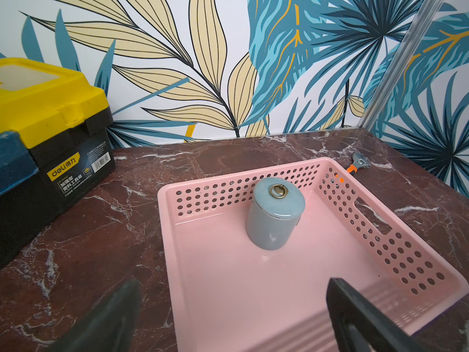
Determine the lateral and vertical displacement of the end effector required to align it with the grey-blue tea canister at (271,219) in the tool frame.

Aligning the claw with the grey-blue tea canister at (271,219) in the tool frame takes 5.5 centimetres right and 9.1 centimetres down.

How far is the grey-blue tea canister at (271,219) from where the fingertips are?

About 19.3 centimetres from the grey-blue tea canister at (271,219).

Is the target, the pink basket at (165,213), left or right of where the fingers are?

left

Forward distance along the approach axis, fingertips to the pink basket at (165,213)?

Close to 14.8 centimetres.

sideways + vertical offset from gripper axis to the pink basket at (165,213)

In the gripper frame, pointing the fingers straight at the pink basket at (165,213) calls for a shift of 8.9 centimetres left and 7.1 centimetres down.

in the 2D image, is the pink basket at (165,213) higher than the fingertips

Yes.

